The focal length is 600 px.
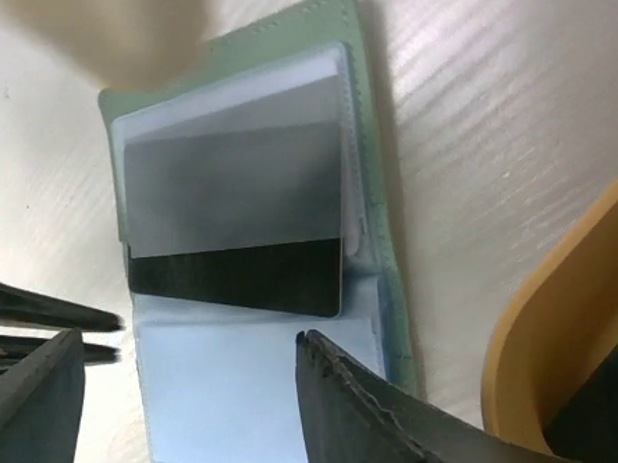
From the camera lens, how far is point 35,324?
15.7 centimetres

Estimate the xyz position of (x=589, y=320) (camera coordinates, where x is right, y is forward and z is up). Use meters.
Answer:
(0.054, 0.129, -0.018)

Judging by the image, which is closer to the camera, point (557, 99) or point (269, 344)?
point (557, 99)

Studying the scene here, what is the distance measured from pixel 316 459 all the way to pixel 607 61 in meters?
0.11

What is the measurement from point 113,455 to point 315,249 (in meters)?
0.13

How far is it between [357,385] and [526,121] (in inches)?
3.31

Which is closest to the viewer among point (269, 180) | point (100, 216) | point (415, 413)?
point (415, 413)

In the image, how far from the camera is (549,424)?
5.28 inches

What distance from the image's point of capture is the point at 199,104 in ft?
0.65

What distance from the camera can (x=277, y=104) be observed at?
0.18m

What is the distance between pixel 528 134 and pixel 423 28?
3.8cm

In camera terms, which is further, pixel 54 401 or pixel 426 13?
pixel 426 13

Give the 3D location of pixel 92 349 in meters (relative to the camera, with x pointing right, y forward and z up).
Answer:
(-0.063, 0.166, -0.034)

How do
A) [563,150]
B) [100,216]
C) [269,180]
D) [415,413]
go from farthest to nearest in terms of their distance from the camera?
1. [100,216]
2. [269,180]
3. [563,150]
4. [415,413]

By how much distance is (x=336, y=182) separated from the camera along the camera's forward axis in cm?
17.3

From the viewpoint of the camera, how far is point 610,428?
0.13m

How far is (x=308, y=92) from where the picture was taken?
180 mm

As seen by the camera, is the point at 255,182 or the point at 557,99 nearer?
the point at 557,99

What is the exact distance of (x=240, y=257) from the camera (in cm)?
18.8

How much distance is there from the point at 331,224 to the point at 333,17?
0.190ft

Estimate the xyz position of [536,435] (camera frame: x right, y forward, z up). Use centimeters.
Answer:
(4.5, 12.9, -4.1)

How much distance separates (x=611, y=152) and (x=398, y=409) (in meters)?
0.09

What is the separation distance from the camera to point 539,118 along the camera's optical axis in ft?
0.51
